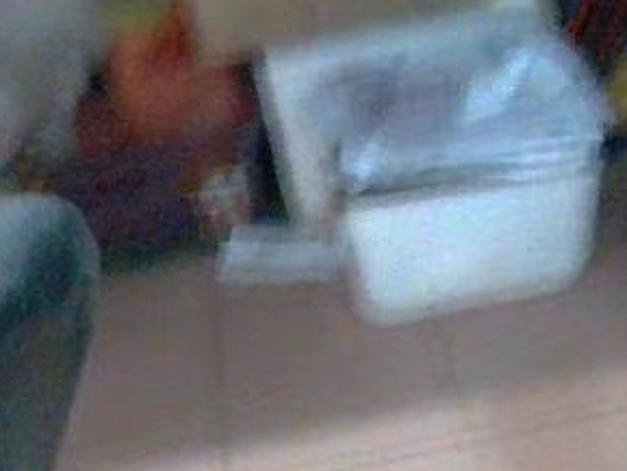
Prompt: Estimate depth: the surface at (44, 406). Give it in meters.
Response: ~0.085 m

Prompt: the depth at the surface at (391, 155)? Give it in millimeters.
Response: ~968 mm

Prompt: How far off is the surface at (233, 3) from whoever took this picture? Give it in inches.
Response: ~42.5 in

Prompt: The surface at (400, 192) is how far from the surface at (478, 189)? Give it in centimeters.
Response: ~8.8 cm

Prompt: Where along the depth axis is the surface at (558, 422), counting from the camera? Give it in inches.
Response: ~38.5 in

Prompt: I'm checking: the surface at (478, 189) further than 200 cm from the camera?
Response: No

